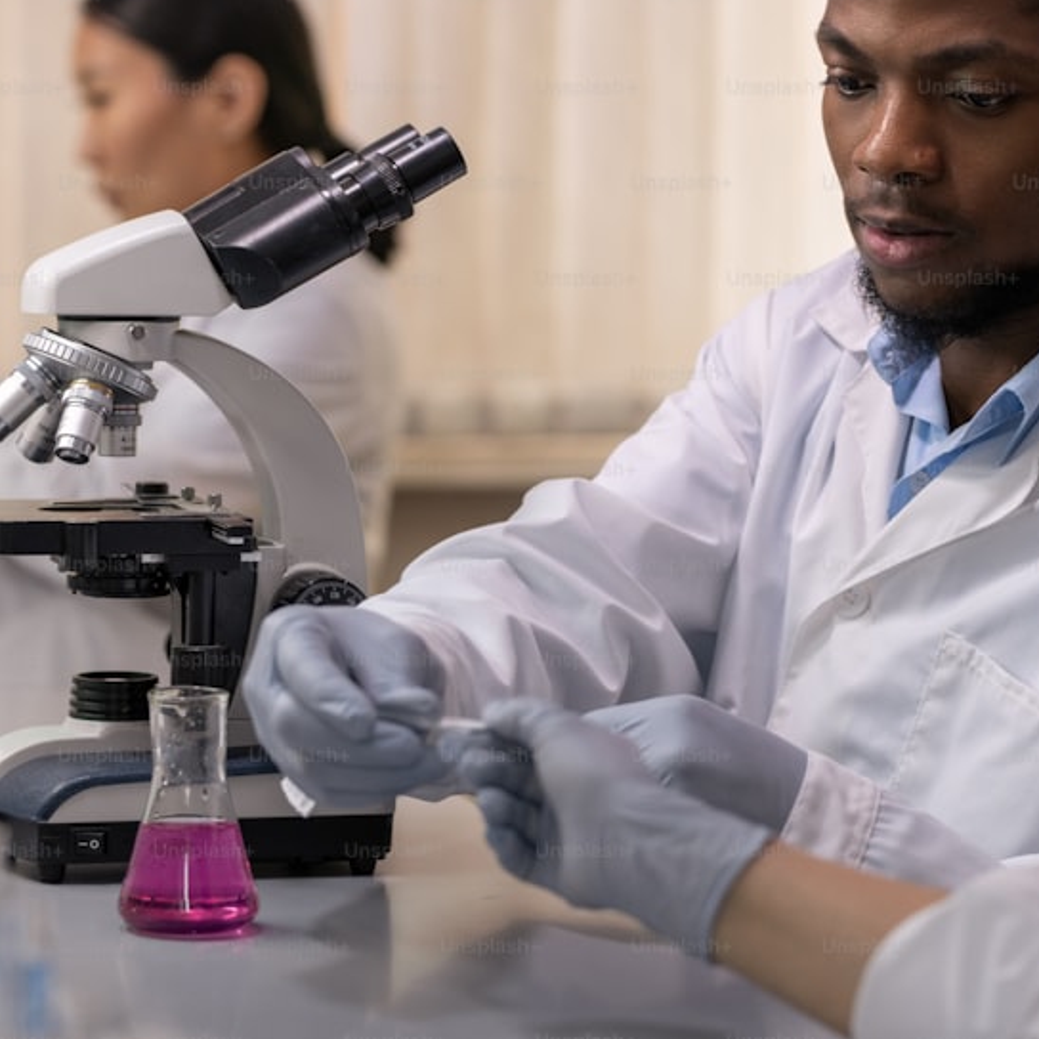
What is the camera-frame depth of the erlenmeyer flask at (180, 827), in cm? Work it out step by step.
Edges: (188, 686), (188, 938)
Real span parallel to the image plane ~ 14.0 cm
Span in pixels = 938 - 686 = 252 px
Focal length ~ 2160 px
Depth = focal length * real span / span in pixels = 2160 * 14.0 / 252 = 120.0 cm
